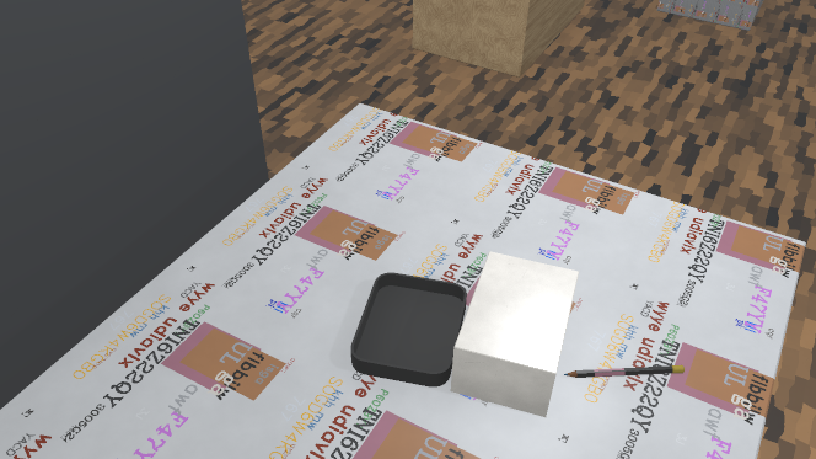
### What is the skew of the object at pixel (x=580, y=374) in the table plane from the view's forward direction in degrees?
86

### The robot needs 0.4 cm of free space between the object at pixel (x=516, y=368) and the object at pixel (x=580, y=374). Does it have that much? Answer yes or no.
Yes

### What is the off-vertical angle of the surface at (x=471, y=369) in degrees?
0

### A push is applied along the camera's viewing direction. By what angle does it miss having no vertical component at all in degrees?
41

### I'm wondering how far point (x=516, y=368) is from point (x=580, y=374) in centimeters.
9.8

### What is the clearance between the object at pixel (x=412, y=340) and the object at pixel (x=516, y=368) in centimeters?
0.5

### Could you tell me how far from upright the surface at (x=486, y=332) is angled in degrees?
90

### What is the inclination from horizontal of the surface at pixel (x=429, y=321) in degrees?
0

